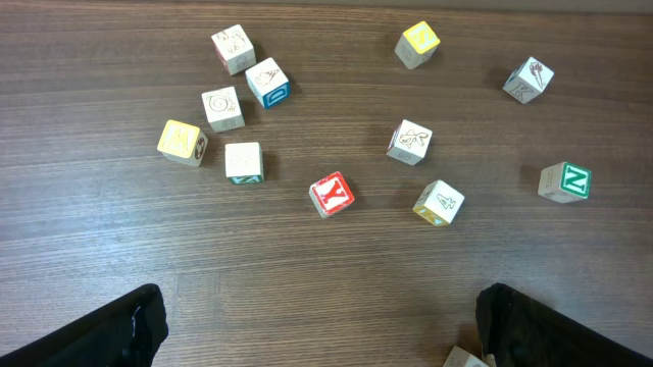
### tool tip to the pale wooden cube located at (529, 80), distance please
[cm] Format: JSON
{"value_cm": 34.9}

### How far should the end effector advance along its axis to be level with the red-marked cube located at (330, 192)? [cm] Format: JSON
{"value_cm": 18.8}

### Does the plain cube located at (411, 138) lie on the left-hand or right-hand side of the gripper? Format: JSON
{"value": "right"}

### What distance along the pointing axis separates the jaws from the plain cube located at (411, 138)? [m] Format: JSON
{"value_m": 0.227}

